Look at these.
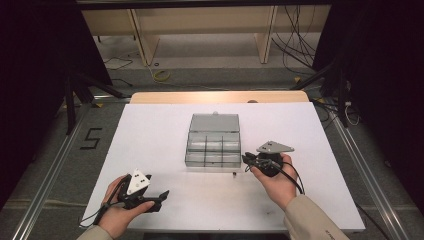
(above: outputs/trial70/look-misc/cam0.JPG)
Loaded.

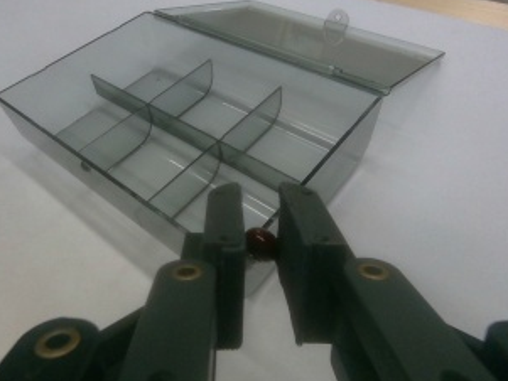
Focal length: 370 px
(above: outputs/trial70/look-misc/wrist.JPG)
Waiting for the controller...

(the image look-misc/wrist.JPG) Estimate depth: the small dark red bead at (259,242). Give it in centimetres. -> About 9.8 centimeters.
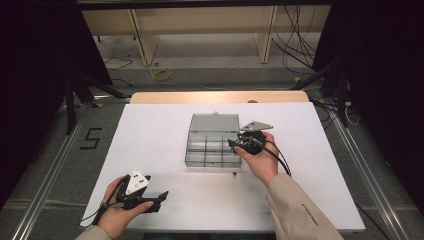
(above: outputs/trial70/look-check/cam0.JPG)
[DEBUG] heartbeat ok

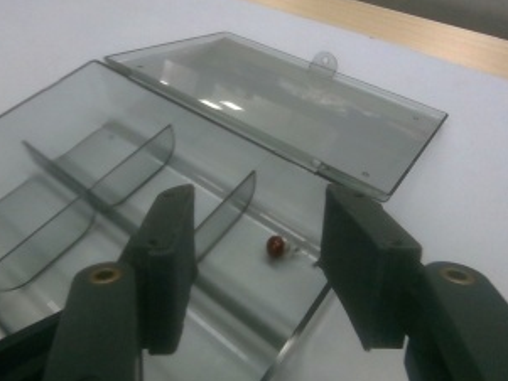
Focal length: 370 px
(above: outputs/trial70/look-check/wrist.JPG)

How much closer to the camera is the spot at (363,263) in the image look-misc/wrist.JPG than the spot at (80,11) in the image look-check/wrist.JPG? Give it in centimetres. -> 26.1 centimeters.
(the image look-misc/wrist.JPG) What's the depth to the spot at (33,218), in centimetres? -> About 20.0 centimeters.
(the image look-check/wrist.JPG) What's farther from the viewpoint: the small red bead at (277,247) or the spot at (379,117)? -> The spot at (379,117).
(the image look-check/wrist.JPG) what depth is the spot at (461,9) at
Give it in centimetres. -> About 132.1 centimeters.
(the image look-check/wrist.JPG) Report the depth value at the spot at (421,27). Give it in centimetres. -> About 36.8 centimeters.
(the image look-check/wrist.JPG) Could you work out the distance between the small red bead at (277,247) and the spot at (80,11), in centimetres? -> About 30.9 centimeters.
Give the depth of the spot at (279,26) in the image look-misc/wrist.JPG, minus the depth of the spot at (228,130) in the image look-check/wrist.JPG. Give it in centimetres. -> 14.5 centimeters.
